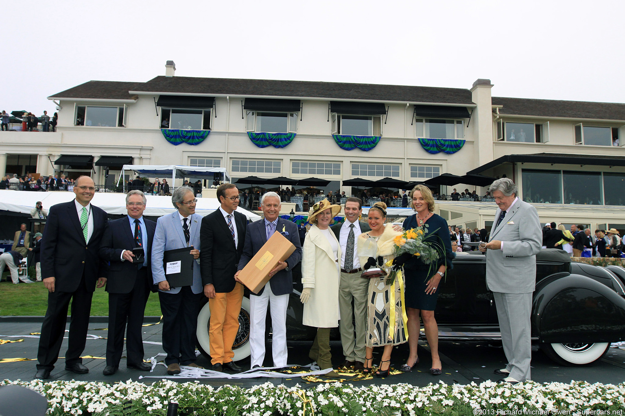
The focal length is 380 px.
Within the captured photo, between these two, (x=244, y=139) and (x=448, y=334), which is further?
(x=244, y=139)

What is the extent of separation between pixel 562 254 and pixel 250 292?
3.94 metres

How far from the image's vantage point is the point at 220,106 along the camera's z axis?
27109mm

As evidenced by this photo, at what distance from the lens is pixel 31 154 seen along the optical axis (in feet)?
86.2

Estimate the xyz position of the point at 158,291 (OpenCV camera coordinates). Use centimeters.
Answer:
(-178, 97, 436)

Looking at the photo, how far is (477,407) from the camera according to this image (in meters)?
2.84

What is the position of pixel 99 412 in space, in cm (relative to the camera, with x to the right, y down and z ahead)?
(-154, 148, 272)

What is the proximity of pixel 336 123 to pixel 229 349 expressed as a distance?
971 inches

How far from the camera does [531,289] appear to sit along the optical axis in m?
3.97

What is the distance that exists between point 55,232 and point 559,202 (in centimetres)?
2961

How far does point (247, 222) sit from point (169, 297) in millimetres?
1258

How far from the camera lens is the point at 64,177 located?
2319cm

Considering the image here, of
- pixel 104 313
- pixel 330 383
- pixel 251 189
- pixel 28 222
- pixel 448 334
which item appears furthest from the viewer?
pixel 251 189

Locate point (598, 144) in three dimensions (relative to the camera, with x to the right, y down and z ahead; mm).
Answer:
(22164, -4931, 29078)

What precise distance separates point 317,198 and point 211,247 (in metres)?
21.0

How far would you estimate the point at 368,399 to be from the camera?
2.92 meters

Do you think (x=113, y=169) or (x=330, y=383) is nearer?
(x=330, y=383)

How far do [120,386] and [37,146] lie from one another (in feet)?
95.8

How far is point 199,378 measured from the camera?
12.8ft

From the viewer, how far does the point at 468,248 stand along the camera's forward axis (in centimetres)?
570

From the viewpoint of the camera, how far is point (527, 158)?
2478cm

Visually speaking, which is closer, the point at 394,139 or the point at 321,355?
the point at 321,355

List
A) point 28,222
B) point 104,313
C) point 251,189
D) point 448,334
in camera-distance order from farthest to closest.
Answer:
point 251,189 > point 28,222 > point 104,313 > point 448,334
